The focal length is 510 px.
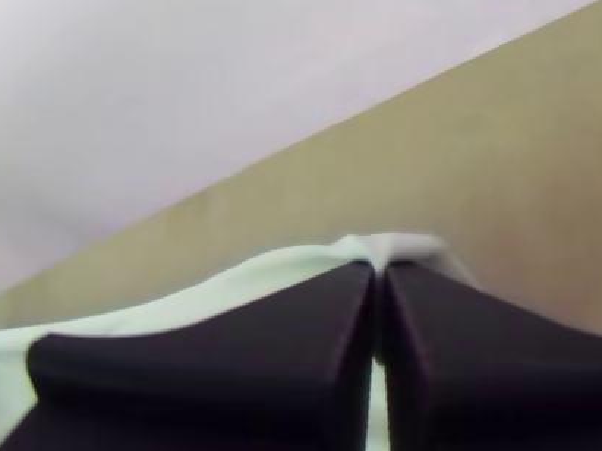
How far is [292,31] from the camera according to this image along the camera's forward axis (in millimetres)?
363

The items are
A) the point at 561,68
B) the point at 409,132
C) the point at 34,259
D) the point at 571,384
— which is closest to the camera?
the point at 571,384

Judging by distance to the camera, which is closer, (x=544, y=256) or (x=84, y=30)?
(x=544, y=256)

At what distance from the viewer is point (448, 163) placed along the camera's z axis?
0.218m

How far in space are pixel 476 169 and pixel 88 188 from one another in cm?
49.1

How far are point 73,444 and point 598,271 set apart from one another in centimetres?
17.2

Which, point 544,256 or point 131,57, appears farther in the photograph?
point 131,57

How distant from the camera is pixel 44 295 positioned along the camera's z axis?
0.452 meters

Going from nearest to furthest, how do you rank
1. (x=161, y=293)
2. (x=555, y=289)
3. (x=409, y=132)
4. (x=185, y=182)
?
(x=555, y=289) → (x=409, y=132) → (x=161, y=293) → (x=185, y=182)

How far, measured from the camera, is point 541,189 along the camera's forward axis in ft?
0.602

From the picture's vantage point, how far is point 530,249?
178 millimetres

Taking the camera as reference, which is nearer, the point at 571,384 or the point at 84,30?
the point at 571,384

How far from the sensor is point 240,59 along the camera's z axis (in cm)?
39.0

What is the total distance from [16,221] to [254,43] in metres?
0.509

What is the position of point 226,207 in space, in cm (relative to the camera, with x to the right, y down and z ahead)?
(-4.6, -1.0, 31.0)

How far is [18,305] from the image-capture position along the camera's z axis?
0.494 meters

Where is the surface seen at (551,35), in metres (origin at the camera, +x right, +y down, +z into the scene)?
(0.117, -0.087, 0.203)

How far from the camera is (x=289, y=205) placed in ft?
0.900

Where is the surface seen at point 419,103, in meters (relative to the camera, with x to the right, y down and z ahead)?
(0.059, -0.061, 0.242)

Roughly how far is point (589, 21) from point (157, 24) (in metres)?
0.308

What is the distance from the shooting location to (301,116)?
0.445 meters

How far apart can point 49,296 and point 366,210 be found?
35.2 cm

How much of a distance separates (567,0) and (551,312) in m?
0.273
